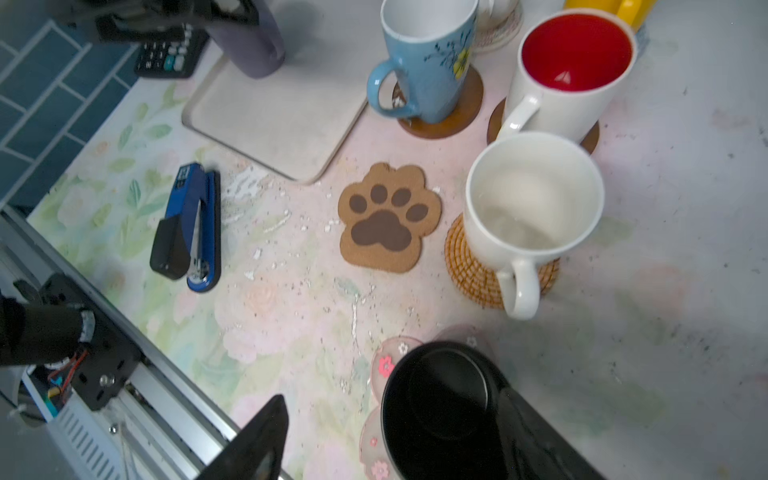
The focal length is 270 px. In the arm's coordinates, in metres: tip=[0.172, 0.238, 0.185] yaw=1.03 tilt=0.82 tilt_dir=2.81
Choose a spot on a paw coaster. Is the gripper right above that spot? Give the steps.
Paw coaster: pixel (388, 207)
Going straight down, the gripper lands at: (426, 372)
Gap right in the picture ~ -0.035 m
Gap up in the picture ~ 0.160 m
Picture right, in the arm's axes = (cos(yaw), sin(yaw)) = (cos(1.03), sin(1.03)) = (0.515, 0.857)
Picture up, in the arm's axes = (-sin(yaw), cos(yaw)) = (-0.857, 0.515)
Move = gap right * picture right + gap up * picture up = -0.035 * (0.515, 0.857) + 0.160 * (-0.857, 0.515) = (-0.155, 0.052) m
Target = tip + move = (0.172, 0.238) + (-0.155, 0.052) = (0.017, 0.290) m
Distance to move = sqrt((-0.155)**2 + 0.052**2) = 0.163 m
Lined up (within 0.02 m)? 0.163 >= 0.02, so no
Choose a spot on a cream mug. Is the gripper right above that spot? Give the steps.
Cream mug: pixel (534, 194)
Going straight down, the gripper lands at: (426, 372)
Gap right in the picture ~ 0.101 m
Gap up in the picture ~ 0.134 m
Picture right, in the arm's axes = (cos(yaw), sin(yaw)) = (cos(1.03), sin(1.03)) = (0.515, 0.857)
Picture up, in the arm's axes = (-sin(yaw), cos(yaw)) = (-0.857, 0.515)
Move = gap right * picture right + gap up * picture up = 0.101 * (0.515, 0.857) + 0.134 * (-0.857, 0.515) = (-0.063, 0.156) m
Target = tip + move = (0.172, 0.238) + (-0.063, 0.156) = (0.109, 0.394) m
Distance to move = sqrt((-0.063)**2 + 0.156**2) = 0.168 m
Lined up (within 0.02 m)? 0.168 >= 0.02, so no
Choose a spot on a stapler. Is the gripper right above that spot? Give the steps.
Stapler: pixel (190, 225)
Going straight down, the gripper lands at: (426, 372)
Gap right in the picture ~ -0.261 m
Gap up in the picture ~ 0.144 m
Picture right, in the arm's axes = (cos(yaw), sin(yaw)) = (cos(1.03), sin(1.03)) = (0.515, 0.857)
Picture up, in the arm's axes = (-sin(yaw), cos(yaw)) = (-0.857, 0.515)
Move = gap right * picture right + gap up * picture up = -0.261 * (0.515, 0.857) + 0.144 * (-0.857, 0.515) = (-0.258, -0.150) m
Target = tip + move = (0.172, 0.238) + (-0.258, -0.150) = (-0.086, 0.088) m
Distance to move = sqrt((-0.258)**2 + (-0.150)**2) = 0.298 m
Lined up (within 0.02 m)? 0.298 >= 0.02, so no
